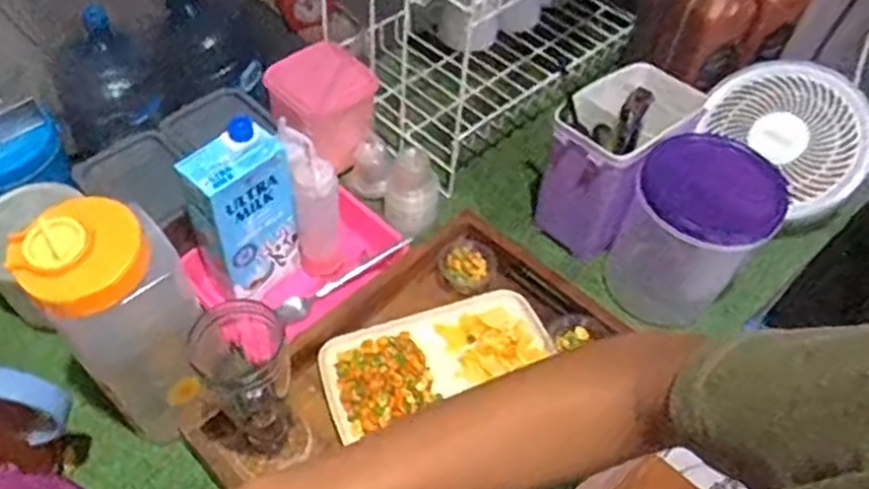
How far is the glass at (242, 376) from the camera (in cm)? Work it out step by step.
Edge pixels: (225, 302), (266, 471)
True size ≈ 15.6 cm
Size in the image = √((266 - 225)² + (471 - 302)²) = 174 px
Focal length ≈ 710 px
Depth = focal length × true size / size in the image = 710 × 15.6 / 174 = 63.7 cm
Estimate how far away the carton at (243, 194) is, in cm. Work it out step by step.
Edge pixels: (228, 121), (276, 281)
True size ≈ 17.5 cm
Size in the image = √((276 - 228)² + (281 - 121)²) = 167 px
Depth = focal length × true size / size in the image = 710 × 17.5 / 167 = 74.4 cm
